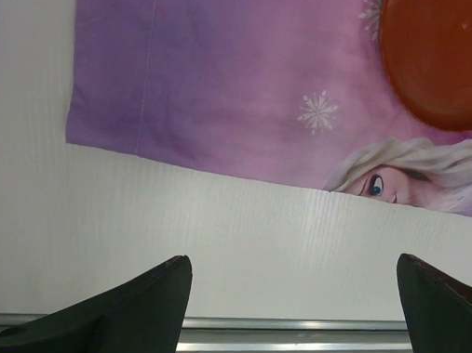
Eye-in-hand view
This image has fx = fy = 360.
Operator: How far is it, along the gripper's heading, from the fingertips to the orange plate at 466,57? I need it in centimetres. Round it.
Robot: 22
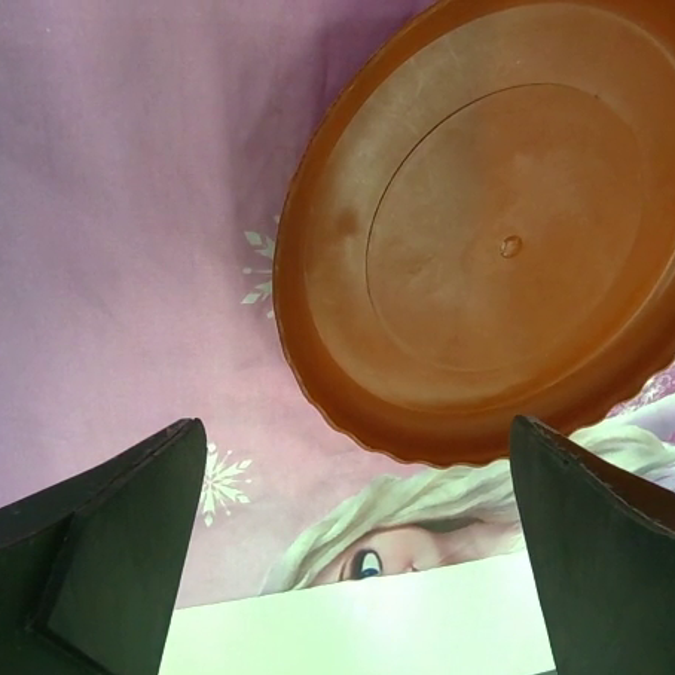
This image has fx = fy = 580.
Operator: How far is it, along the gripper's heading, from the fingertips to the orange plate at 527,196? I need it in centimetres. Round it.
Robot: 9
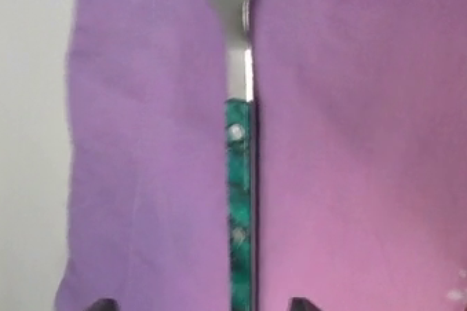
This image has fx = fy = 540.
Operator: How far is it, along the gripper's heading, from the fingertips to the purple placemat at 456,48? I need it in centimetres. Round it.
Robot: 7
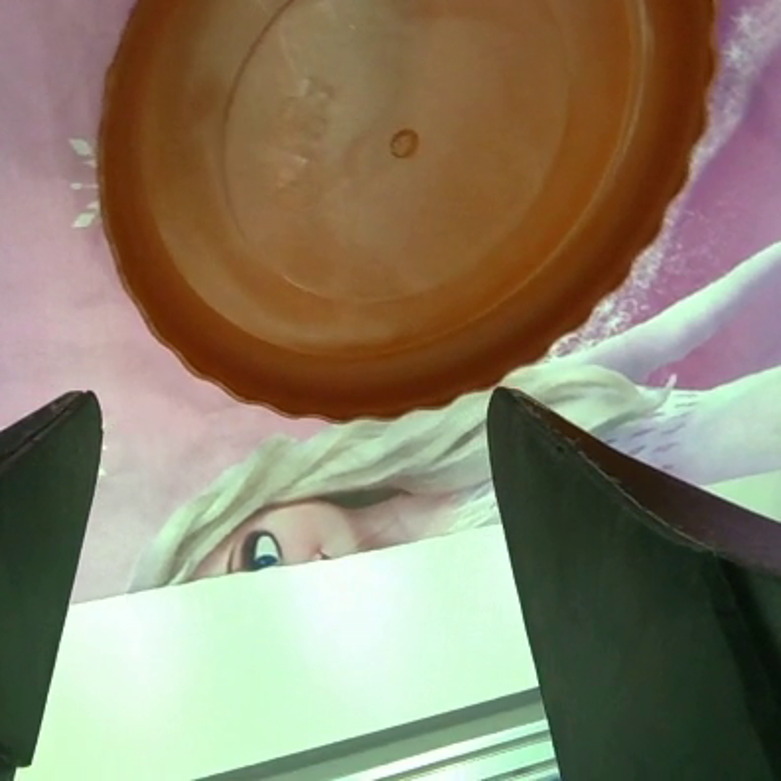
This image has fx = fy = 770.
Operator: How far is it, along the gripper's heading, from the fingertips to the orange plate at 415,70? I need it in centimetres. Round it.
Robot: 10
